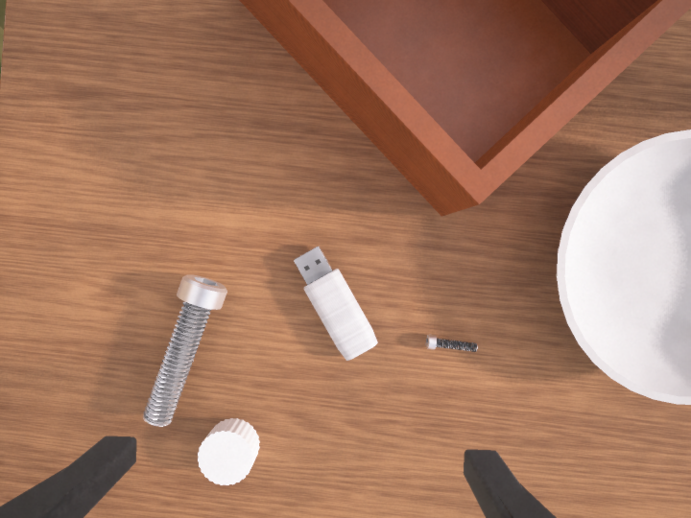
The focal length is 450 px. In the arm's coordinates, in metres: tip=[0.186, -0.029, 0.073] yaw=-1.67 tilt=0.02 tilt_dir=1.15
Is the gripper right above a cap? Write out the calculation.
Cap: pixel (228, 452)
Where the gripper would land: (320, 378)
Offset right in the image ≈ -0.035 m
Offset up in the image ≈ -0.028 m
Image right, in the arm's axes = (cos(yaw), sin(yaw)) = (cos(-1.67), sin(-1.67)) = (-0.099, -0.995)
Image up, in the arm's axes = (-sin(yaw), cos(yaw)) = (0.995, -0.099)
Move = offset right × image right + offset up × image up = -0.035 × (-0.099, -0.995) + (-0.028) × (0.995, -0.099) = (-0.024, 0.038) m
Goal = tip + move = (0.186, -0.029) + (-0.024, 0.038) = (0.162, 0.009) m
Distance to move = √((-0.024)² + 0.038²) = 0.045 m
Lined up (within 0.02 m)? 0.045 ≥ 0.02, so no
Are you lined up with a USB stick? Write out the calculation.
USB stick: pixel (335, 304)
Where the gripper would land: (320, 378)
Offset right in the image ≈ 0.006 m
Offset up in the image ≈ 0.034 m
Image right, in the arm's axes = (cos(yaw), sin(yaw)) = (cos(-1.67), sin(-1.67)) = (-0.099, -0.995)
Image up, in the arm's axes = (-sin(yaw), cos(yaw)) = (0.995, -0.099)
Move = offset right × image right + offset up × image up = 0.006 × (-0.099, -0.995) + 0.034 × (0.995, -0.099) = (0.033, -0.009) m
Goal = tip + move = (0.186, -0.029) + (0.033, -0.009) = (0.219, -0.038) m
Distance to move = √(0.033² + (-0.009)²) = 0.034 m
Lined up (within 0.02 m)? 0.034 ≥ 0.02, so no
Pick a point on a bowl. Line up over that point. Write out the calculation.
Bowl: pixel (633, 269)
Where the gripper would land: (320, 378)
Offset right in the image ≈ 0.128 m
Offset up in the image ≈ 0.052 m
Image right, in the arm's axes = (cos(yaw), sin(yaw)) = (cos(-1.67), sin(-1.67)) = (-0.099, -0.995)
Image up, in the arm's axes = (-sin(yaw), cos(yaw)) = (0.995, -0.099)
Move = offset right × image right + offset up × image up = 0.128 × (-0.099, -0.995) + 0.052 × (0.995, -0.099) = (0.039, -0.133) m
Goal = tip + move = (0.186, -0.029) + (0.039, -0.133) = (0.225, -0.162) m
Distance to move = √(0.039² + (-0.133)²) = 0.139 m
Lined up to begin with (within 0.02 m)? 0.139 ≥ 0.02, so no
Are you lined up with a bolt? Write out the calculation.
Bolt: pixel (182, 345)
Where the gripper would land: (320, 378)
Offset right in the image ≈ -0.055 m
Offset up in the image ≈ 0.015 m
Image right, in the arm's axes = (cos(yaw), sin(yaw)) = (cos(-1.67), sin(-1.67)) = (-0.099, -0.995)
Image up, in the arm's axes = (-sin(yaw), cos(yaw)) = (0.995, -0.099)
Move = offset right × image right + offset up × image up = -0.055 × (-0.099, -0.995) + 0.015 × (0.995, -0.099) = (0.020, 0.053) m
Goal = tip + move = (0.186, -0.029) + (0.020, 0.053) = (0.206, 0.024) m
Distance to move = √(0.020² + 0.053²) = 0.057 m
Lined up (within 0.02 m)? 0.057 ≥ 0.02, so no
